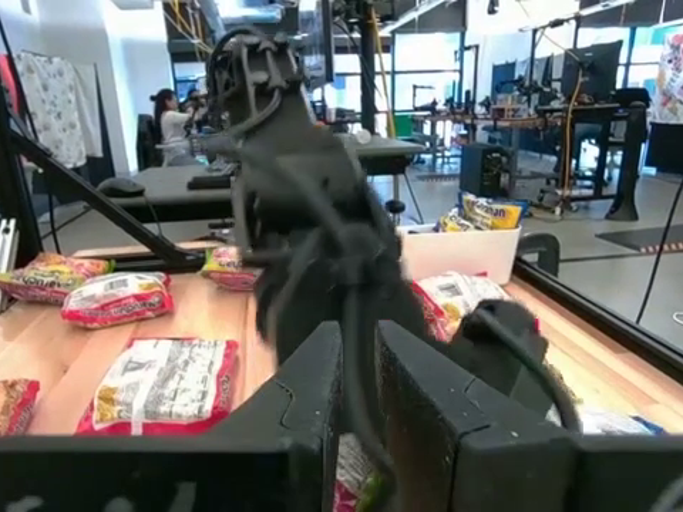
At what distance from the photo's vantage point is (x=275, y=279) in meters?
0.235

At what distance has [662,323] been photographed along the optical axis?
223.6 cm

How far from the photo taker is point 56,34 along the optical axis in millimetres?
4255

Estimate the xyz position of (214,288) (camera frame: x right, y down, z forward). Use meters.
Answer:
(-0.186, 0.046, 0.663)

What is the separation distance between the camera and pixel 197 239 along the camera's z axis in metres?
0.876

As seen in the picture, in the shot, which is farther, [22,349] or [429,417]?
[22,349]

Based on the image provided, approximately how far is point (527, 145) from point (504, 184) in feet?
1.340

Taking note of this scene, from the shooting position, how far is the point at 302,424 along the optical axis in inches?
2.36

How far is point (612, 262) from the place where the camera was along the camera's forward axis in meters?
3.017

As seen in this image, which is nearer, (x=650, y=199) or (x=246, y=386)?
(x=246, y=386)

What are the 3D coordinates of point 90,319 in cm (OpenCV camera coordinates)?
(-30.2, 7.6, 53.8)

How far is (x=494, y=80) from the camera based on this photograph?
15.126 ft

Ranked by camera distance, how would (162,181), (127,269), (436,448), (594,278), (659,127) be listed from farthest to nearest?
(659,127) → (594,278) → (162,181) → (127,269) → (436,448)

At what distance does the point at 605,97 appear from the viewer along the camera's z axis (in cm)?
378.8

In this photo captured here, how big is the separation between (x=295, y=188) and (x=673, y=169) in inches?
260.14

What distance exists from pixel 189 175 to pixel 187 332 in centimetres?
76.9

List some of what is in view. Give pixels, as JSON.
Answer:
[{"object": "person", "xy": [171, 120]}]

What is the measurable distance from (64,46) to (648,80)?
6260mm
